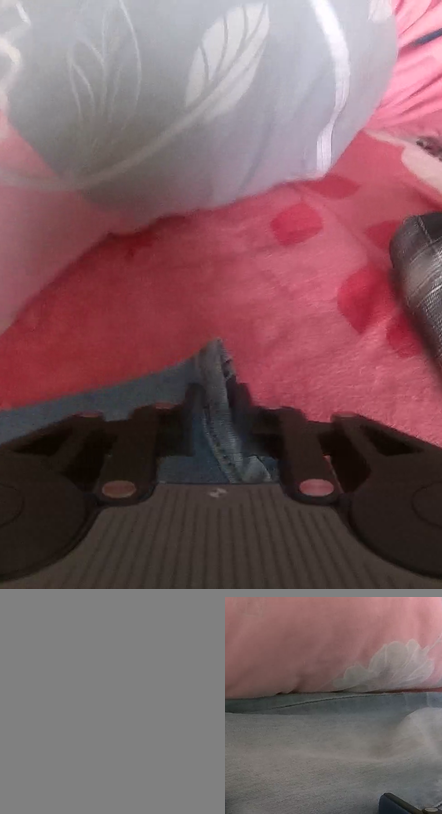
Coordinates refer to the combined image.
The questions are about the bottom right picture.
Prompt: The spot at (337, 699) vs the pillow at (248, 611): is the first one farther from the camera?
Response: Yes

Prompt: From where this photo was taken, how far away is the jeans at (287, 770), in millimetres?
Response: 149 mm.

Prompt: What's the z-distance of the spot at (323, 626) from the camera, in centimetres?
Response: Roughly 18.1 cm from the viewpoint.

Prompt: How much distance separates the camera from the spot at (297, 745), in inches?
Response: Close to 6.7 in.

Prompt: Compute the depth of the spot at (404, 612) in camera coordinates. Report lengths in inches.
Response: The spot at (404, 612) sits about 8.3 in away.

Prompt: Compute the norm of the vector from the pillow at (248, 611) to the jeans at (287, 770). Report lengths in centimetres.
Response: Roughly 11.0 cm in a straight line.

